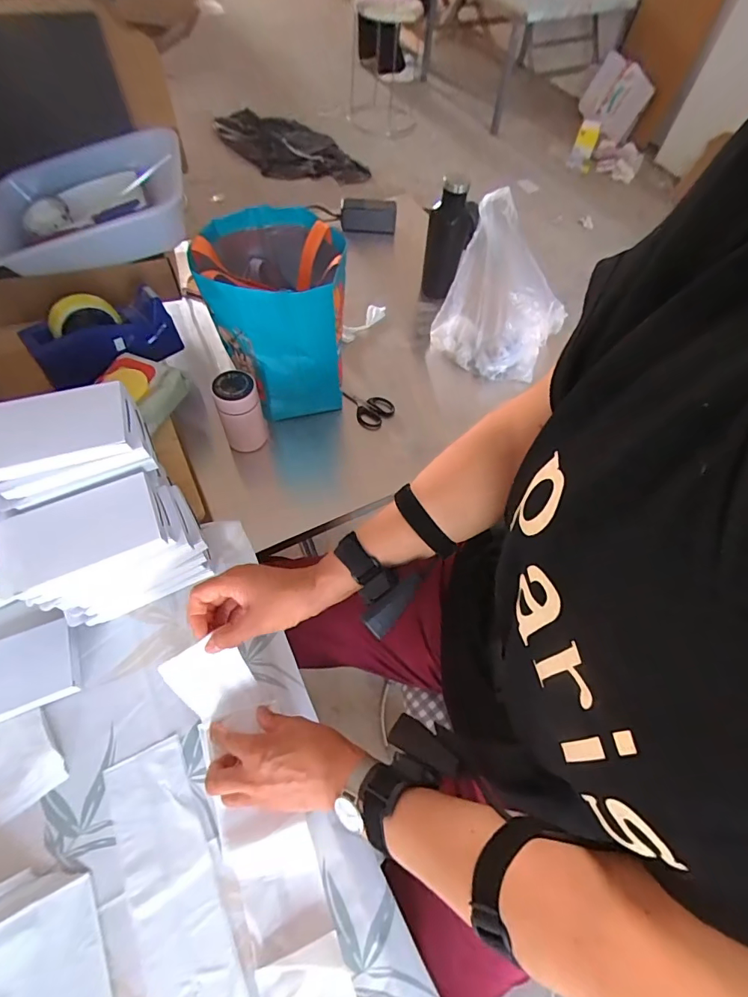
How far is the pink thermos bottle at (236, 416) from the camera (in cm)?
70.2
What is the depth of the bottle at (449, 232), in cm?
91.8
